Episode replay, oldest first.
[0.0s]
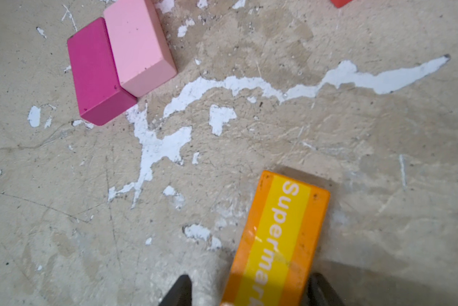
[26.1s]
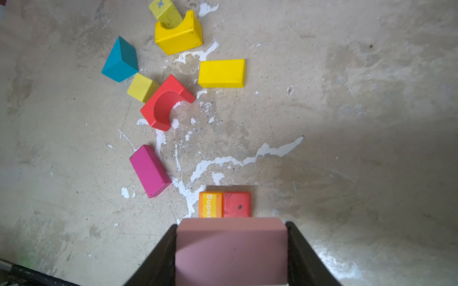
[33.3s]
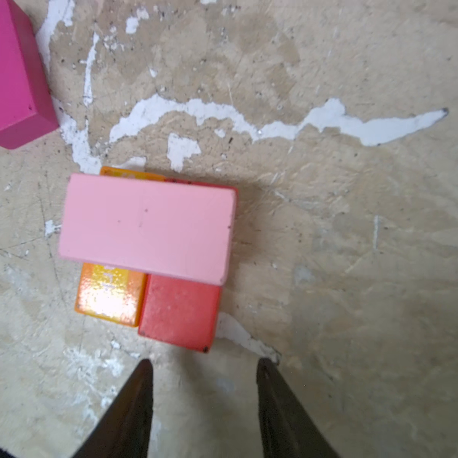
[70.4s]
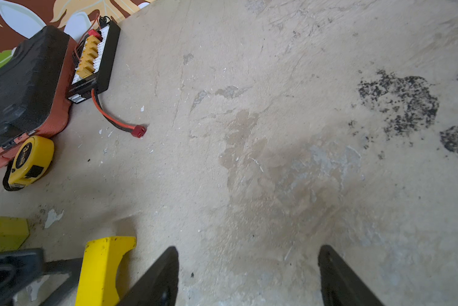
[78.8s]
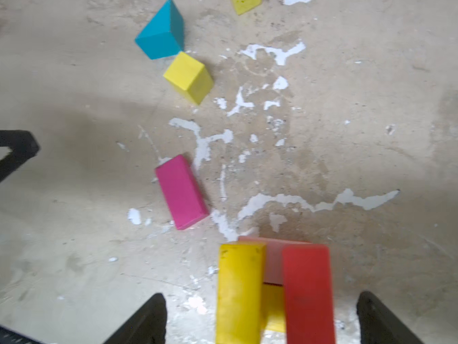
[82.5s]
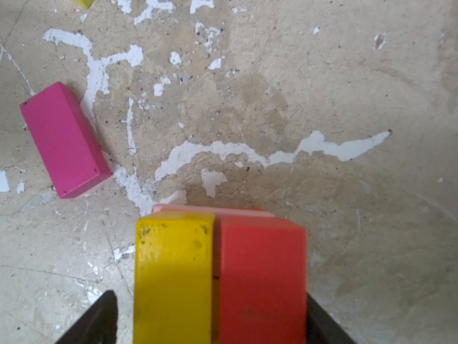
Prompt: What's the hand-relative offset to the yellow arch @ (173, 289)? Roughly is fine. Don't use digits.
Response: Left nine millimetres, then up sixteen millimetres, then back six millimetres.

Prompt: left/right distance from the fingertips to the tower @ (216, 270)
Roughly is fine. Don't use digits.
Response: Right six millimetres.

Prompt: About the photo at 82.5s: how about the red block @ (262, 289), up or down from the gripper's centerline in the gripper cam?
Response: Up.

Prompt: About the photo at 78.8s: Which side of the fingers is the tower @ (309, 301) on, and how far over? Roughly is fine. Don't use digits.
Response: Right thirty millimetres.

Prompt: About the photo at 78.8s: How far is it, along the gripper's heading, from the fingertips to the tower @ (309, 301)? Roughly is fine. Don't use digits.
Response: Twenty-eight millimetres.

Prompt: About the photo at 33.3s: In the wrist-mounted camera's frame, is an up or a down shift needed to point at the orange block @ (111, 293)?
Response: Up.

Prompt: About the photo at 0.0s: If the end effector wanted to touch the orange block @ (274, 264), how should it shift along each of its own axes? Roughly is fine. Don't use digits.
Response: Right ten millimetres, then up eleven millimetres, then forward two millimetres.

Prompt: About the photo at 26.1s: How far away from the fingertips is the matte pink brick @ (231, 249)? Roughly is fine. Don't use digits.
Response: Nineteen millimetres.

